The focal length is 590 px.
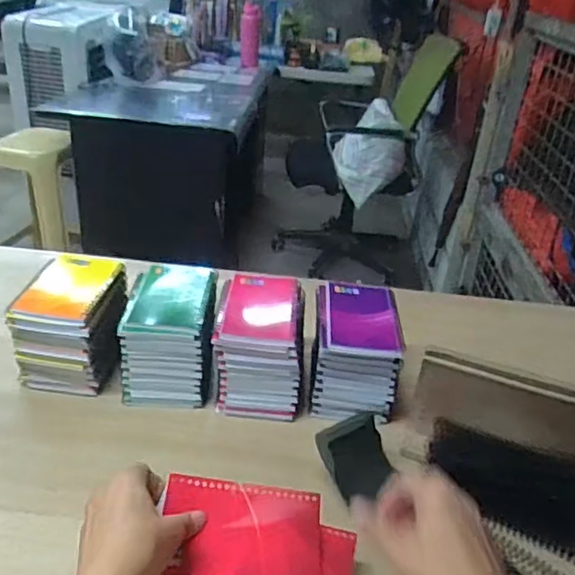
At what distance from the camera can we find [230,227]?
2860mm

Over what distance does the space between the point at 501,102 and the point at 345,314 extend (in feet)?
5.387

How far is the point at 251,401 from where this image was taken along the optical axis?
0.706 meters

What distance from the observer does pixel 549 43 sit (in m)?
1.683

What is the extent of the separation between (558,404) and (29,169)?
2.507 meters

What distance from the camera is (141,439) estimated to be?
67.6 cm

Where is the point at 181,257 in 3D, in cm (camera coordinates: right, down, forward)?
(-48.9, -13.8, 271.6)

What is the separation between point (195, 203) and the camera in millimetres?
2611

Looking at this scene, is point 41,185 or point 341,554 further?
point 41,185

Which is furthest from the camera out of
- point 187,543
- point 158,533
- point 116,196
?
point 116,196

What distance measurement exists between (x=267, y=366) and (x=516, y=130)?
160.0 centimetres

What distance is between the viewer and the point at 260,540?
1.614 ft

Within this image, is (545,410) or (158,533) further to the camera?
(545,410)

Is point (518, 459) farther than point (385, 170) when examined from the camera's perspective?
No

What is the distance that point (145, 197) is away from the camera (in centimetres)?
264.4

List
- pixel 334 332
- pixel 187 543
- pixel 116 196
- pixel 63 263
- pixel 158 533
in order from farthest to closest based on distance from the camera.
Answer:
pixel 116 196, pixel 63 263, pixel 334 332, pixel 187 543, pixel 158 533

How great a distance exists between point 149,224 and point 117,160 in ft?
1.043

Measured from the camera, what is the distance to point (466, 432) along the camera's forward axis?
64.0 cm

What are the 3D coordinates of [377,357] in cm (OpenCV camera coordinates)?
(10.3, 8.1, 67.0)

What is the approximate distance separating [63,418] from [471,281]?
1.844m

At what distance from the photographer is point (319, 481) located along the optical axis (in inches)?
25.04

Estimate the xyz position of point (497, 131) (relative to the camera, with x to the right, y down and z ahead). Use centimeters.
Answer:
(74.5, -55.3, 208.3)

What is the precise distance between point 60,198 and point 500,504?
2.507 metres
